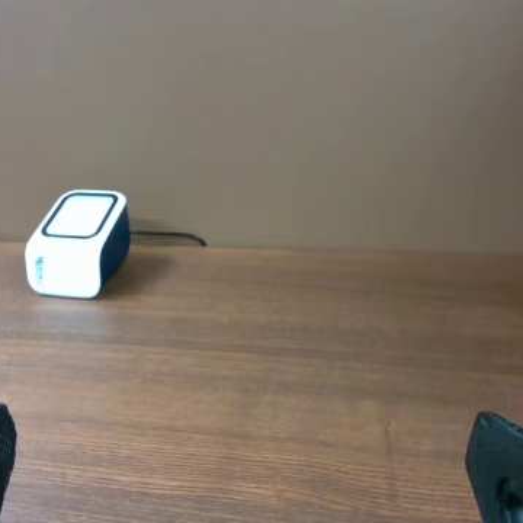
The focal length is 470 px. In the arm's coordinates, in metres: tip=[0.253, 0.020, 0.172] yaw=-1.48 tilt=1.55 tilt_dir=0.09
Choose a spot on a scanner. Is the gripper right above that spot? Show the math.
Scanner: at (77, 243)
Going straight down, the gripper lands: below the picture
Gap right in the picture ≈ -0.178 m
Gap up in the picture ≈ 0.392 m
Picture right, in the arm's axes = (cos(yaw), sin(yaw)) = (cos(-1.48), sin(-1.48)) = (0.091, -0.996)
Picture up, in the arm's axes = (-sin(yaw), cos(yaw)) = (0.996, 0.091)
Move = gap right * picture right + gap up * picture up = -0.178 * (0.091, -0.996) + 0.392 * (0.996, 0.091) = (0.374, 0.213) m
Goal = tip + move = (0.253, 0.020) + (0.374, 0.213) = (0.627, 0.233) m
Length of the move = sqrt(0.374^2 + 0.213^2) = 0.430 m
Lined up (within 0.02 m)? 0.430 >= 0.02, so no
